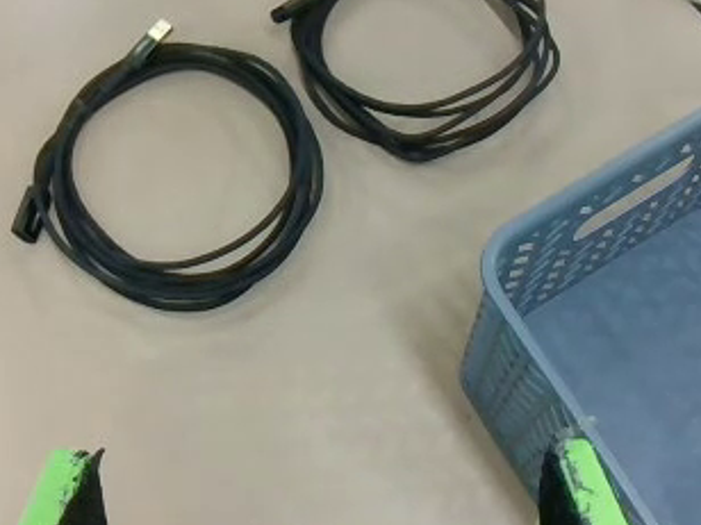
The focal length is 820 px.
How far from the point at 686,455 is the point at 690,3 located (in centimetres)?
34.8

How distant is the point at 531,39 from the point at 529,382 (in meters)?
0.254

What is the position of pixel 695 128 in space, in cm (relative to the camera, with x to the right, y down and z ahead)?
(16.0, -6.1, 35.5)

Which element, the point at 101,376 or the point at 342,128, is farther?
the point at 342,128

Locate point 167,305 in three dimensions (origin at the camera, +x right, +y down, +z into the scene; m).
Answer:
(-0.097, 0.023, 0.430)

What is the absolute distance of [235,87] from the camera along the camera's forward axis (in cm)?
49.8

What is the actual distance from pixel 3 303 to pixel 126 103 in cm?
14.6

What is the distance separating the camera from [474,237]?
18.24 inches

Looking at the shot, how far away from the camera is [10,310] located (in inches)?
16.93

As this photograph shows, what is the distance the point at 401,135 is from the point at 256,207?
94 millimetres

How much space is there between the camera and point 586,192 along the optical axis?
1.097 ft

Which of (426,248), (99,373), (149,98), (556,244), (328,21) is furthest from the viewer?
(328,21)

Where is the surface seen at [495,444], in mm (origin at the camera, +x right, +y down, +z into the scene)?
(75, 94, 414)

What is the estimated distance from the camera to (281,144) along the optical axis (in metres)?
0.482

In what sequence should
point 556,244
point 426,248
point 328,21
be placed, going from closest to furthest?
point 556,244 → point 426,248 → point 328,21

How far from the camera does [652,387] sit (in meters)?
0.427

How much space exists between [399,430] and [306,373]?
5.7 cm

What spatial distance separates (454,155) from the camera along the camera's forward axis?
48.5 centimetres

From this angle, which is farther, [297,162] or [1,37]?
[1,37]

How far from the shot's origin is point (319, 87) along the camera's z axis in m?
0.495

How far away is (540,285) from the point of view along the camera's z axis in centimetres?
40.3

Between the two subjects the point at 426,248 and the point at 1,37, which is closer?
the point at 426,248

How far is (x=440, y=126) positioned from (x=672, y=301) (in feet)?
0.569
